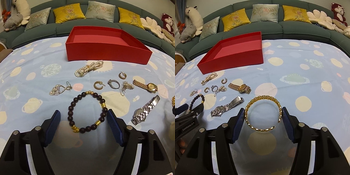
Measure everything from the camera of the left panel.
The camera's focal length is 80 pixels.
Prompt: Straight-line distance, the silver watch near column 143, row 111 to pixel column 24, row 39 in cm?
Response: ~119.5 cm

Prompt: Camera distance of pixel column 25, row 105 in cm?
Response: ~12.1 cm

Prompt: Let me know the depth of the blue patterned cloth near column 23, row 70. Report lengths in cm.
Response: ~18.7 cm

